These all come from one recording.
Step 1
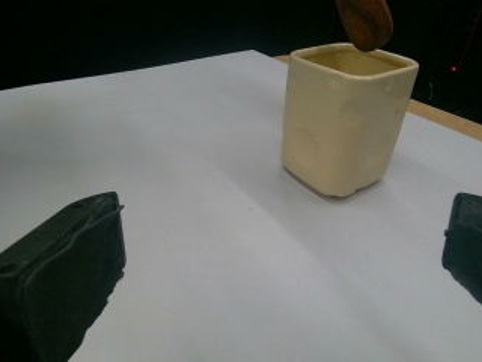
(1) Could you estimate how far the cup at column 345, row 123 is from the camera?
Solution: 23.5 cm
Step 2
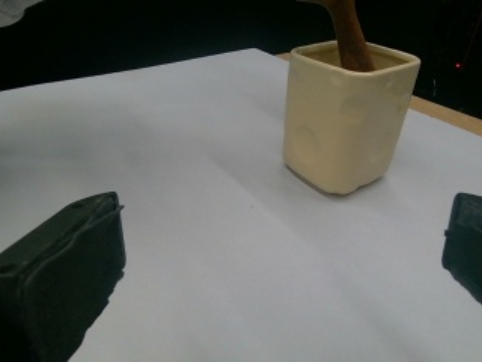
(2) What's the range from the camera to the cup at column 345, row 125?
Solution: 23.7 cm
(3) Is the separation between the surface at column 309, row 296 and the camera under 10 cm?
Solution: No
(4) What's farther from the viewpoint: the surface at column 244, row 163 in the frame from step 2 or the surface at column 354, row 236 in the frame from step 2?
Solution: The surface at column 244, row 163 in the frame from step 2
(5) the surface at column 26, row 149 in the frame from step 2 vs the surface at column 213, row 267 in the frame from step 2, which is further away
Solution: The surface at column 26, row 149 in the frame from step 2
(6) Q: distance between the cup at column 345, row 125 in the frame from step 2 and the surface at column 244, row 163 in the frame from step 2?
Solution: 11.8 cm
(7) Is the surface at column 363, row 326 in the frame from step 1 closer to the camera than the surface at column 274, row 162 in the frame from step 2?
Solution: Yes
